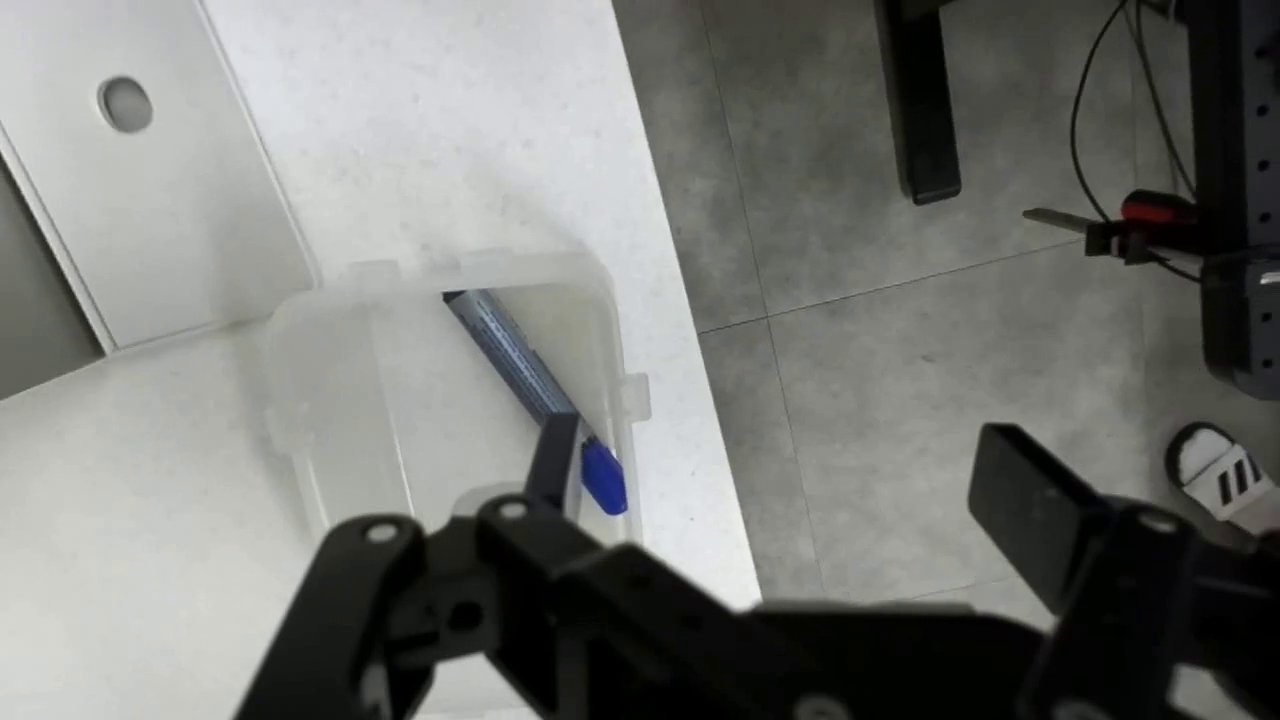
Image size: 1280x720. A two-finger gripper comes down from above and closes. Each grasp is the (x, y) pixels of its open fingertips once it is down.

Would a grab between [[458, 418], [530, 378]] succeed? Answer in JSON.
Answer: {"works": false, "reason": "finger_hits_object"}

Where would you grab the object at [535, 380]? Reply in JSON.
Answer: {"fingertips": [[475, 367], [546, 320]]}

